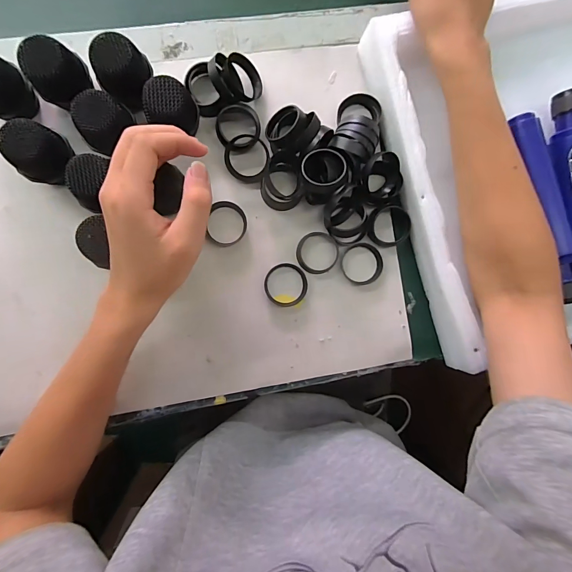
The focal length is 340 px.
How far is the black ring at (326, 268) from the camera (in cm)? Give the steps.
Edges: (295, 253), (339, 253)
Actual span ≈ 4.5 cm
Apparent span = 339 - 295 = 44 px
Distance from the camera = focal length · actual span / apparent span = 340 · 4.5 / 44 = 34.8 cm
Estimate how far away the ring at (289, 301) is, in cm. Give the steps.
Edges: (286, 263), (286, 307)
Actual span ≈ 4.6 cm
Apparent span = 307 - 263 = 44 px
Distance from the camera = focal length · actual span / apparent span = 340 · 4.6 / 44 = 35.5 cm
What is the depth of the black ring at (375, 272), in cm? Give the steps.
Edges: (361, 242), (361, 286)
Actual span ≈ 4.6 cm
Apparent span = 286 - 242 = 44 px
Distance from the camera = focal length · actual span / apparent span = 340 · 4.6 / 44 = 35.5 cm
